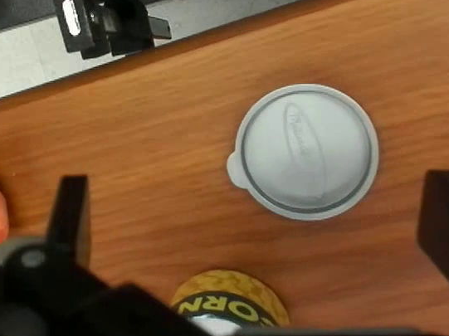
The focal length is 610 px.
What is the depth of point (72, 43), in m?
0.323
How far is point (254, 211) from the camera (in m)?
0.304
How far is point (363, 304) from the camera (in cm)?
29.7
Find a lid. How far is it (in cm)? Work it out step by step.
Position in the image: (301, 163)
Edge pixels: (241, 125), (373, 178)
Apparent size = sqrt((373 - 241)^2 + (178 - 125)^2) = 142 px
Physical size: about 6.5 cm
Distance = focal length * physical size / apparent size = 610 * 6.5 / 142 = 27.9 cm
